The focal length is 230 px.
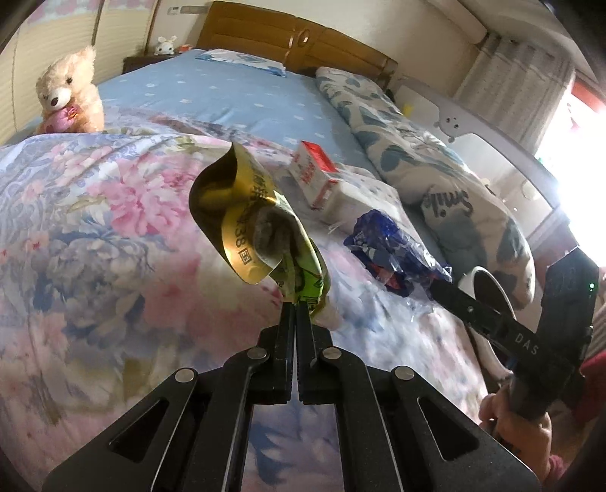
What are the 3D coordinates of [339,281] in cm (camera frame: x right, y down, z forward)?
(4.4, 3.1, 21.6)

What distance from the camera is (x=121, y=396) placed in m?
0.093

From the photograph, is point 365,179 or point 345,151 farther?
point 345,151

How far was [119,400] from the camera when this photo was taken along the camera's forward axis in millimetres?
90

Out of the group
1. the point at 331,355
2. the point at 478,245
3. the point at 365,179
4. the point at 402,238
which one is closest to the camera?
the point at 331,355

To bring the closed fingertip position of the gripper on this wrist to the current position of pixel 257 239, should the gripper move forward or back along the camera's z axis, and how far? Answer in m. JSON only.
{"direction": "back", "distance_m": 0.020}

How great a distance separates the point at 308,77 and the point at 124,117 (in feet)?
5.676

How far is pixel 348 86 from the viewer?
1.419 m

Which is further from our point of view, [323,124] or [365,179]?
[323,124]

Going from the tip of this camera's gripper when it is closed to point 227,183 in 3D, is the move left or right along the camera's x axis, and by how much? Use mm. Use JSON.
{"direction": "left", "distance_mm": 28}

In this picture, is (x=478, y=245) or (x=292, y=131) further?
(x=292, y=131)

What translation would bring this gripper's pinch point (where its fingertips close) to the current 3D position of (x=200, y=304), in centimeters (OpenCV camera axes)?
(-6.6, 0.6, 2.6)

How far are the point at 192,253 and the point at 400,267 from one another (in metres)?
0.165

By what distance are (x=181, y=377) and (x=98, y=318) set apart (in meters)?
0.112

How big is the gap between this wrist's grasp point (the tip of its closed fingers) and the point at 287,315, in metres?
0.027

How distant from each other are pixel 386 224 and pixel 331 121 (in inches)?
34.85

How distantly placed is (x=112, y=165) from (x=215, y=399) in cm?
28.7

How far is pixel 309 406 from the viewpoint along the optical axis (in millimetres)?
133

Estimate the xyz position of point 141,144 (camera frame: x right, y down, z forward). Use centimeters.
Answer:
(-20.6, -14.3, 24.8)

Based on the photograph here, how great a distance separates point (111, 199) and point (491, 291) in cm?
60.7

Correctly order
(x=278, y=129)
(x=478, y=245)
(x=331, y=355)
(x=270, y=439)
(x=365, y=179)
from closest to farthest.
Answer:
(x=331, y=355), (x=270, y=439), (x=365, y=179), (x=478, y=245), (x=278, y=129)

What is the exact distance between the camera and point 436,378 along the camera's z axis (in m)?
0.174

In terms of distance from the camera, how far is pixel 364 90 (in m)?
1.431

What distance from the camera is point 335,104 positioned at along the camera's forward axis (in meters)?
1.081

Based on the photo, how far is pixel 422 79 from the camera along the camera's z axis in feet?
5.238

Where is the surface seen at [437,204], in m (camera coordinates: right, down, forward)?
(0.328, -0.099, 0.446)

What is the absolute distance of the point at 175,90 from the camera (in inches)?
24.71
